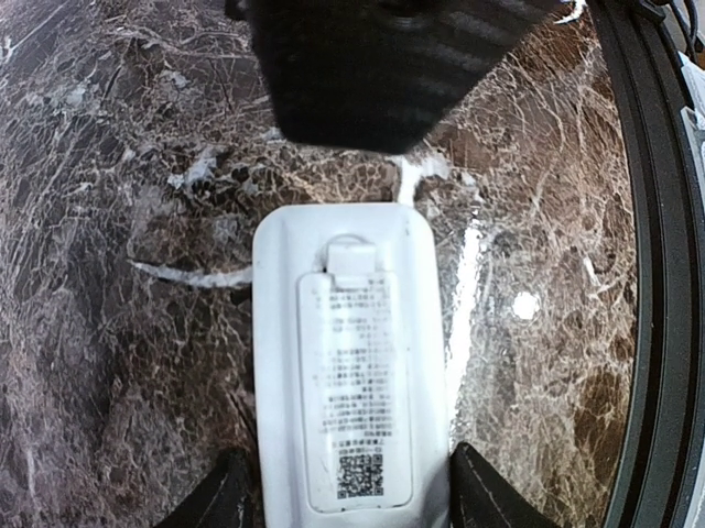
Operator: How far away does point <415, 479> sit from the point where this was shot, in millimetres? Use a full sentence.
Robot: The range from the camera to point <415, 479> is 78 mm.
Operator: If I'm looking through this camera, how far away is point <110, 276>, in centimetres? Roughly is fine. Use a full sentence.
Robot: Point <110, 276> sits 11 cm from the camera.
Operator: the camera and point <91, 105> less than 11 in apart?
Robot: Yes
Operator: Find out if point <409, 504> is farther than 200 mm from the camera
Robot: No
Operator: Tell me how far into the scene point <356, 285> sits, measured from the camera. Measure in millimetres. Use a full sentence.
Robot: The depth of point <356, 285> is 88 mm.
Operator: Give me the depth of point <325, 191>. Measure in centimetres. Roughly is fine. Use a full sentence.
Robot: Relative to the camera, point <325, 191> sits at a depth of 12 cm.
